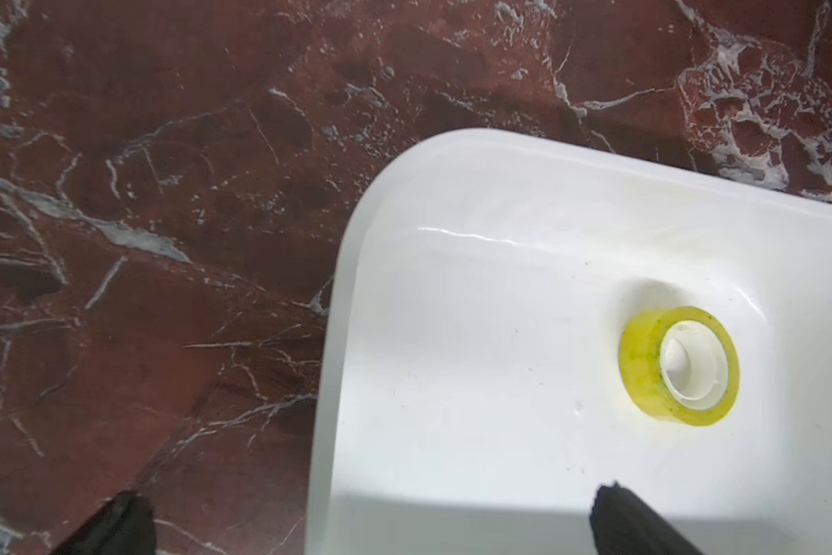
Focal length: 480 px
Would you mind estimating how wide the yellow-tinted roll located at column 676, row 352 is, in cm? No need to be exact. around 5 cm
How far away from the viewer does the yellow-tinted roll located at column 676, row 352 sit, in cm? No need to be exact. around 23 cm
